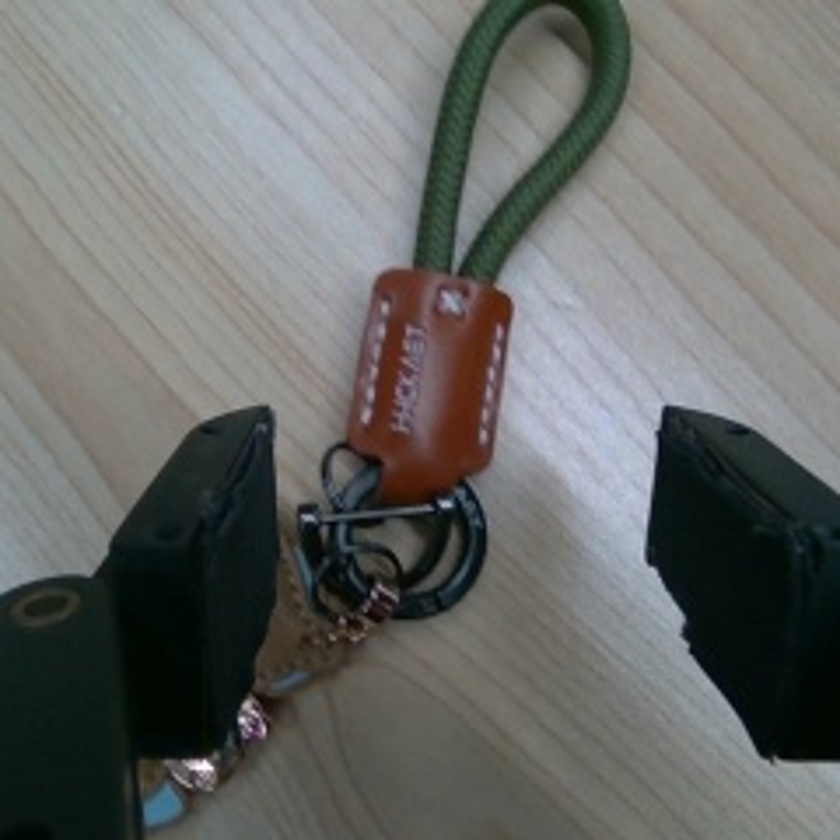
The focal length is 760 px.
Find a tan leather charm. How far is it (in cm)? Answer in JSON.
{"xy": [432, 365], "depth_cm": 12.9}
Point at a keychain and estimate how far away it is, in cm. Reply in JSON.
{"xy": [414, 446], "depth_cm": 12.7}
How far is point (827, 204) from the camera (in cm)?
14.5
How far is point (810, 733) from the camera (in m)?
0.072
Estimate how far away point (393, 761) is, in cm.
13.2
